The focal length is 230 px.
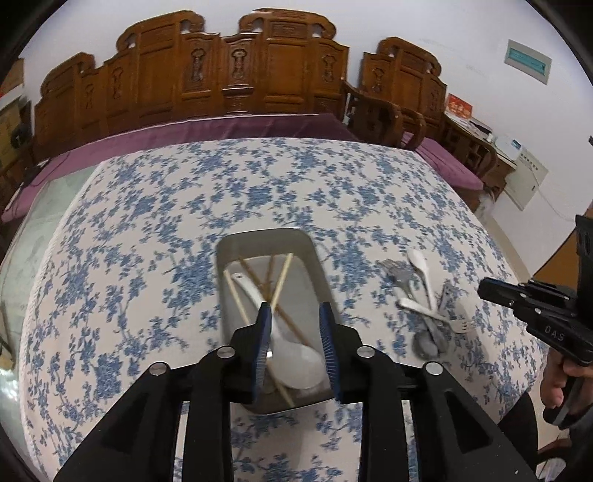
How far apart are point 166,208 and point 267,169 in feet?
0.764

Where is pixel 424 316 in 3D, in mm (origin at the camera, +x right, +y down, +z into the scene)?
(191, 96, 293)

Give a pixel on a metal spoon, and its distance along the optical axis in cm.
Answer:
[426,341], 26.6 cm

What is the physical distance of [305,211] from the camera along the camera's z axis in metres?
0.402

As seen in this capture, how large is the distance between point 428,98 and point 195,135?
4.853 feet

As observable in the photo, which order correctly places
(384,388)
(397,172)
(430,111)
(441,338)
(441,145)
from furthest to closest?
(441,145), (430,111), (397,172), (441,338), (384,388)

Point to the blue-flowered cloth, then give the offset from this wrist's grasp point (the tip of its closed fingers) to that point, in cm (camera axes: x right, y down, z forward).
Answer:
(185,208), offset (-20.0, -11.5, 24.2)

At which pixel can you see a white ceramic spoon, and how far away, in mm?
(292, 356), 234 mm

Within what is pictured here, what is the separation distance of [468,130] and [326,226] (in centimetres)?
163.1

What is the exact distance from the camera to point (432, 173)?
623 mm

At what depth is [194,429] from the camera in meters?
0.045

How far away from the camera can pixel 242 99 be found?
3.209 feet

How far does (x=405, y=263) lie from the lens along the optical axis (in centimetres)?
35.7

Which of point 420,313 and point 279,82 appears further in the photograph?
point 279,82

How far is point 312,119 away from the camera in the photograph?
3.375 feet

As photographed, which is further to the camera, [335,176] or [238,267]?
[335,176]

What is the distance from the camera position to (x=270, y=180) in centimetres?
45.2

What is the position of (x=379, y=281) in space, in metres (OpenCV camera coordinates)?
(0.126, 0.044, 0.327)

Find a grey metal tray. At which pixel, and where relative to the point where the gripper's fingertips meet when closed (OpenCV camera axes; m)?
(266,237), offset (-0.038, -0.054, 0.167)

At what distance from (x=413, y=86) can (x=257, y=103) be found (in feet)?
3.331

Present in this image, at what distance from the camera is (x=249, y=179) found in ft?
1.466
